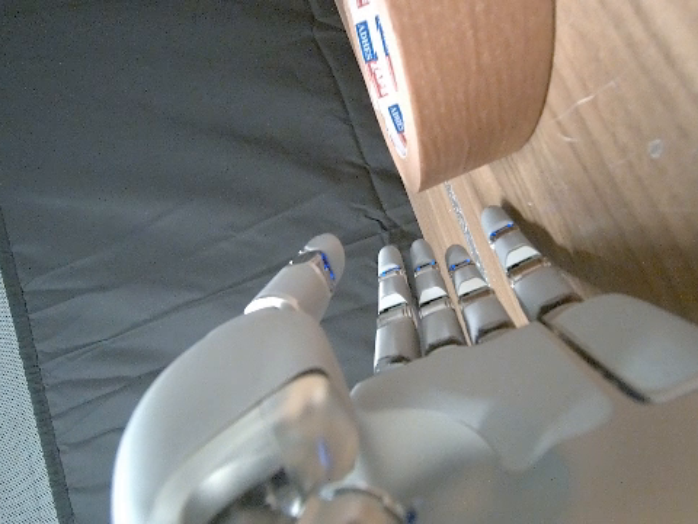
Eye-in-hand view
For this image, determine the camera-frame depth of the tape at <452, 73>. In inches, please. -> 4.0
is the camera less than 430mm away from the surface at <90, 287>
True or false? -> False.
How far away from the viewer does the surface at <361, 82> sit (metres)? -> 0.652
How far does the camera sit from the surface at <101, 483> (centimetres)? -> 68.4
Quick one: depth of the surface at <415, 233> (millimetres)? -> 594
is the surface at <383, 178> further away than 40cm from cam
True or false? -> True.
